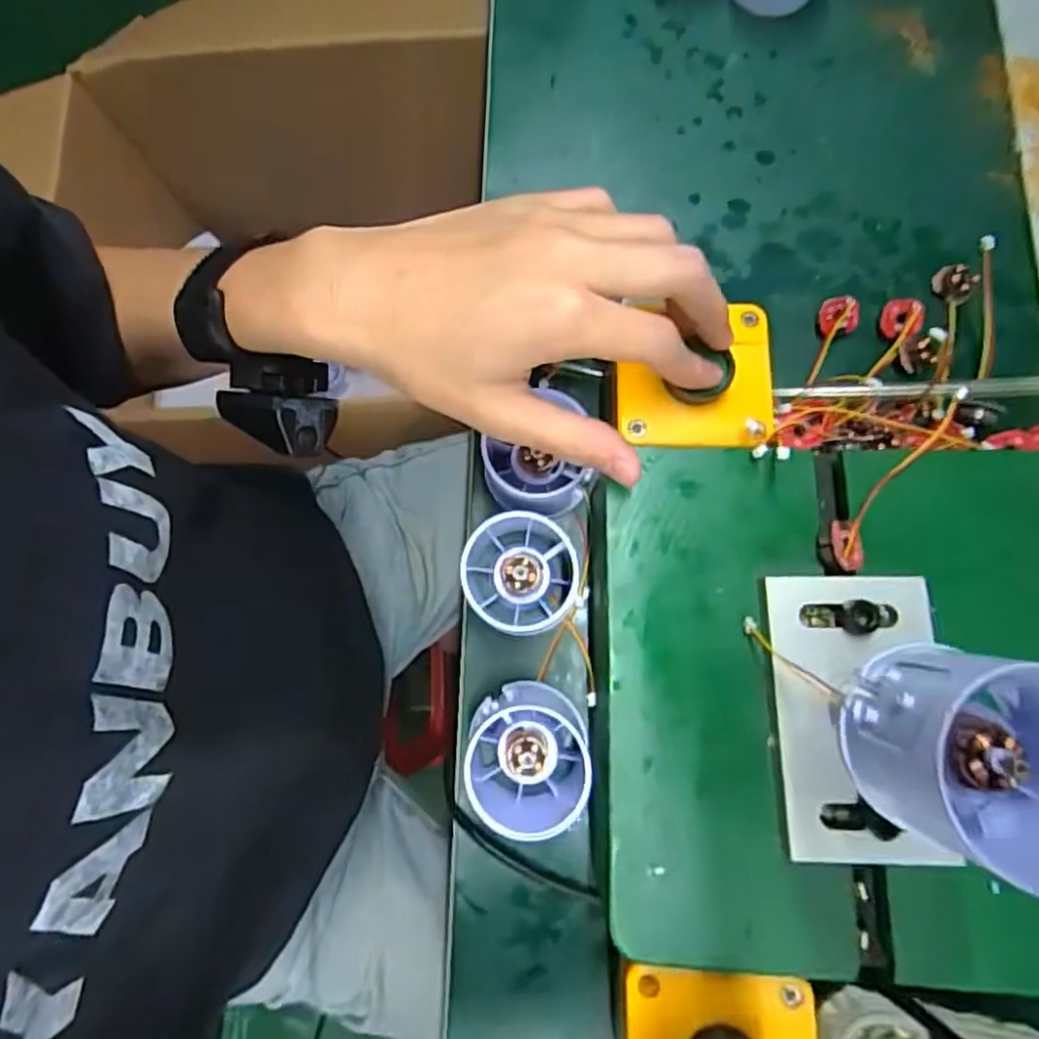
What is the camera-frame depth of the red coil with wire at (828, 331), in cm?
36.4
